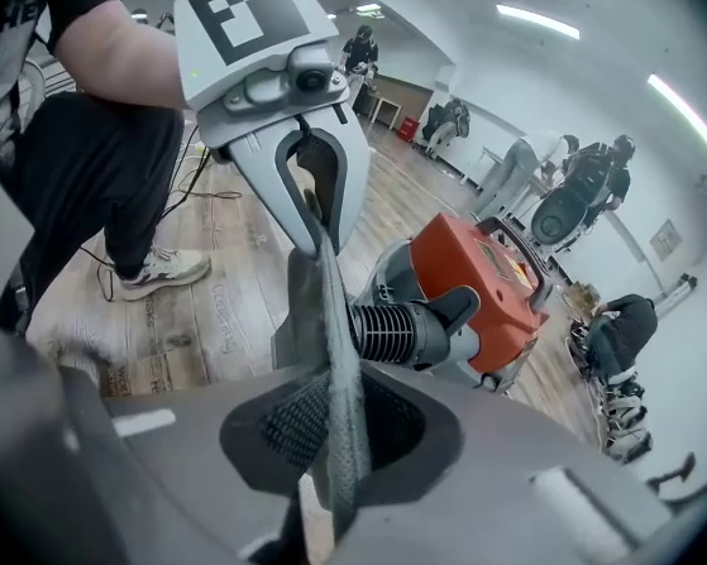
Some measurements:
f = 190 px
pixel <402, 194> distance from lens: 53.9 inches.
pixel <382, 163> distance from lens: 67.3 inches.
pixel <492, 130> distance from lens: 103.9 inches.
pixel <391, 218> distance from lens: 41.6 inches.
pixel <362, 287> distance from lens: 26.6 inches.
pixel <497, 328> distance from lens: 6.3 inches.
